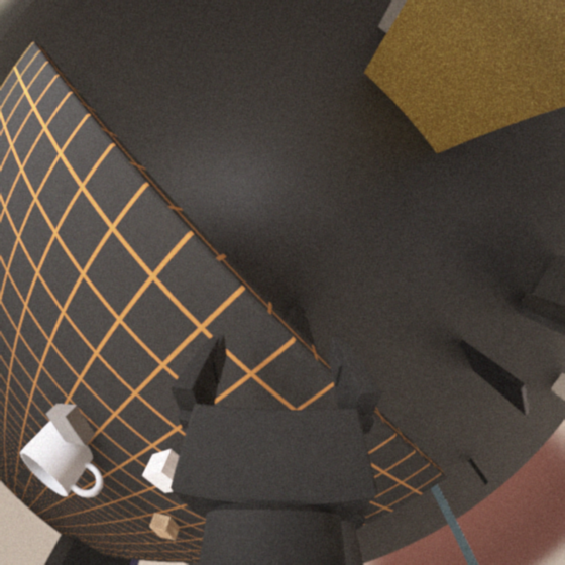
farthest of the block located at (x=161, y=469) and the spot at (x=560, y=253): the spot at (x=560, y=253)
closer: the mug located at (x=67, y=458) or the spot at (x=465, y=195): the mug located at (x=67, y=458)
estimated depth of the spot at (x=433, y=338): 46.3 in
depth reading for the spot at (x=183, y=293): 6.8 in
